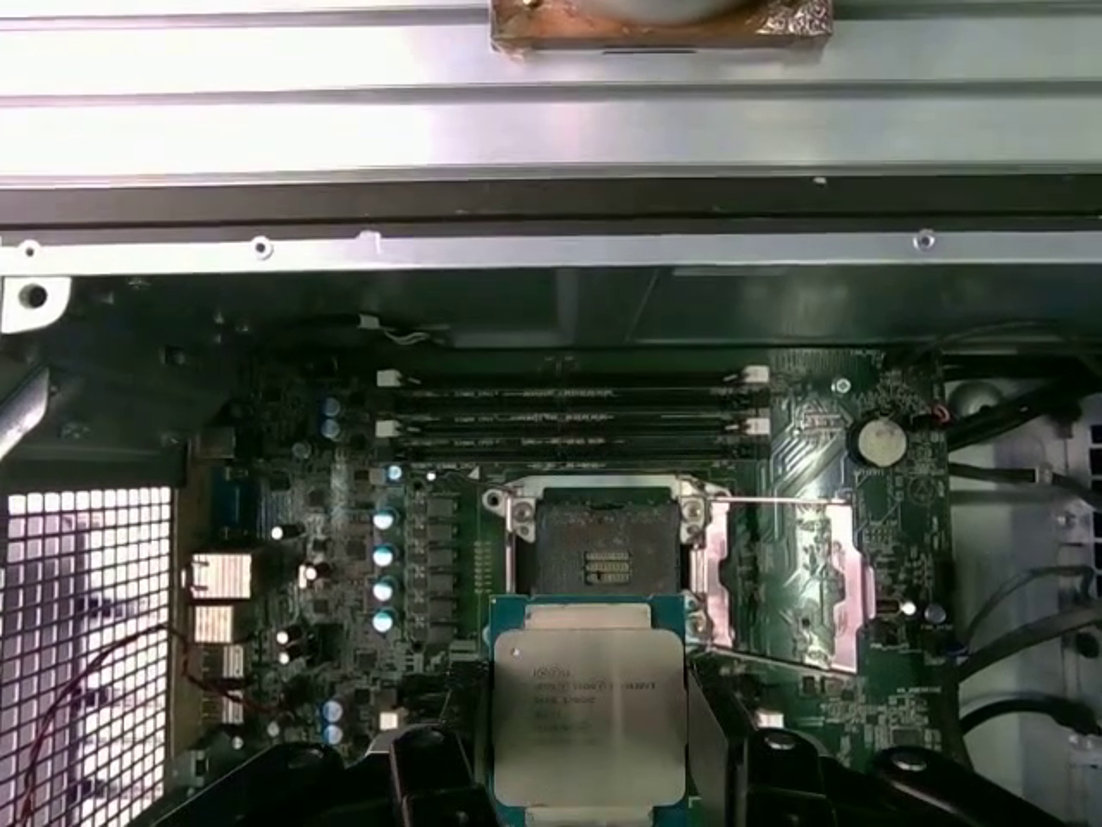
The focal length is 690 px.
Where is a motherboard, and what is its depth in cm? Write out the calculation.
Location: (403, 490)
Edge pixels: (211, 548), (951, 559)
Span in pixels = sqrt((951 - 211)**2 + (559 - 548)**2) = 740 px
Actual span ~ 30.0 cm
Depth = focal length * actual span / span in pixels = 690 * 30.0 / 740 = 28.0 cm
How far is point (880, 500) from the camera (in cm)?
28.3
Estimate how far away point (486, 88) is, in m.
0.32
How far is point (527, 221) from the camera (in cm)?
14.2
